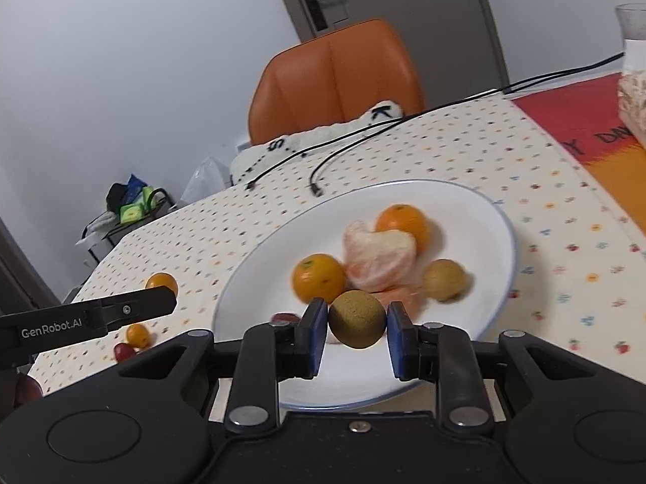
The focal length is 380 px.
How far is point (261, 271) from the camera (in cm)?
29.3
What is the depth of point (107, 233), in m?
1.79
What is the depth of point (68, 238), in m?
2.03
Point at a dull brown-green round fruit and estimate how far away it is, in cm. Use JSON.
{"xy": [356, 320], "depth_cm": 12.6}
